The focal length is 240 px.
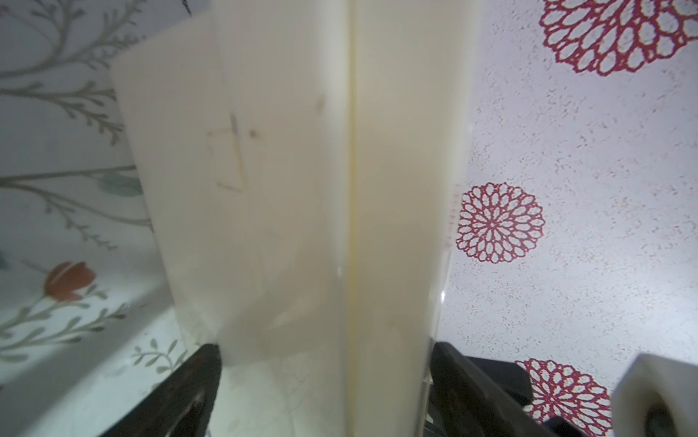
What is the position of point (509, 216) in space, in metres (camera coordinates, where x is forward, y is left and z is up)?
(0.502, -0.367, -0.001)

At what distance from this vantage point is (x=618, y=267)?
438mm

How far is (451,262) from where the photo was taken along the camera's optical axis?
0.591m

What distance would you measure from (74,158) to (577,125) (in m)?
0.607

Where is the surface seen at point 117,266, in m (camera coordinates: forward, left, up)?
(0.088, 0.077, -0.017)

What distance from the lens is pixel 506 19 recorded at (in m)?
0.410

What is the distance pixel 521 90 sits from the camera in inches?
16.90

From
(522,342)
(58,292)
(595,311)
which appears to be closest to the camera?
(58,292)

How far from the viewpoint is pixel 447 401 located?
8.3cm

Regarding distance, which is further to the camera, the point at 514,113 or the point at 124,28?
the point at 514,113

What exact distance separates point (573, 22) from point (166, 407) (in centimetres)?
61.3

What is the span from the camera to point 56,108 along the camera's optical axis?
70mm

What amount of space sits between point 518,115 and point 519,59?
8.5 cm

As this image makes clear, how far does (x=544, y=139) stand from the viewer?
1.429 feet

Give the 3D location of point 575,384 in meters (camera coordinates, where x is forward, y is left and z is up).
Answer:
(0.523, -0.524, -0.337)

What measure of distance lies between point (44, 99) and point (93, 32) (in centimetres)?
2.4

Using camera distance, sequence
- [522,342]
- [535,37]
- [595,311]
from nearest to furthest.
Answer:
[535,37], [595,311], [522,342]

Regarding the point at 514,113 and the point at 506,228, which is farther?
the point at 506,228

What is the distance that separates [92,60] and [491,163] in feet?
1.883

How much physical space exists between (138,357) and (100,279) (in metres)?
0.036

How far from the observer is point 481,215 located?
0.527 m

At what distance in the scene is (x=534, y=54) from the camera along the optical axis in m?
0.406

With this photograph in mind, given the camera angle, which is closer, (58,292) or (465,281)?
(58,292)
